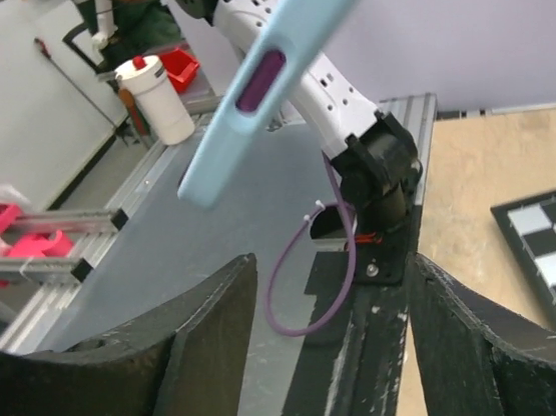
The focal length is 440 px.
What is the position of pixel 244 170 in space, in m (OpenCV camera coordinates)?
(-0.055, -0.065, 0.769)

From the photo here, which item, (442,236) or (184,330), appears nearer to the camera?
(184,330)

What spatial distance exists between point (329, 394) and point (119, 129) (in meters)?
3.082

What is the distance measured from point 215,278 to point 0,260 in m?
0.822

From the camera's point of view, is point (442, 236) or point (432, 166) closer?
point (442, 236)

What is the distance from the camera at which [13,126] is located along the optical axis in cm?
253.6

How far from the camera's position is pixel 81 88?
2.939m

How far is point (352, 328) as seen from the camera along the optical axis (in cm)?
46.5

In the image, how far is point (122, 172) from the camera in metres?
2.780

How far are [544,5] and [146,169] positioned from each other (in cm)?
74.3

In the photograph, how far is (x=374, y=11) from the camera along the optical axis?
2.172ft

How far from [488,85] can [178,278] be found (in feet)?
1.860

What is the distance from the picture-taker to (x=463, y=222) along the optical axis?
0.513 metres

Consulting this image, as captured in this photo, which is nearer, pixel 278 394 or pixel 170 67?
pixel 278 394

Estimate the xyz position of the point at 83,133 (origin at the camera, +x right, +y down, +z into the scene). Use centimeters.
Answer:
(-123.0, -47.8, 294.7)

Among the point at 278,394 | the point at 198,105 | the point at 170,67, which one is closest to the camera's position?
the point at 278,394

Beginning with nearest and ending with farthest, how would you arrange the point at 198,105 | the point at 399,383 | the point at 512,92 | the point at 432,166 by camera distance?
the point at 399,383
the point at 432,166
the point at 512,92
the point at 198,105

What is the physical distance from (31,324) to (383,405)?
541 mm

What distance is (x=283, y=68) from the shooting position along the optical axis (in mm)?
92

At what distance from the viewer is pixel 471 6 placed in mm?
599

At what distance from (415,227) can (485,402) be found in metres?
0.486

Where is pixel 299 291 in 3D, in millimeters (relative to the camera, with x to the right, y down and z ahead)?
(27, 101, 529)

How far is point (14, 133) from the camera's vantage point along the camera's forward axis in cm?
253.2
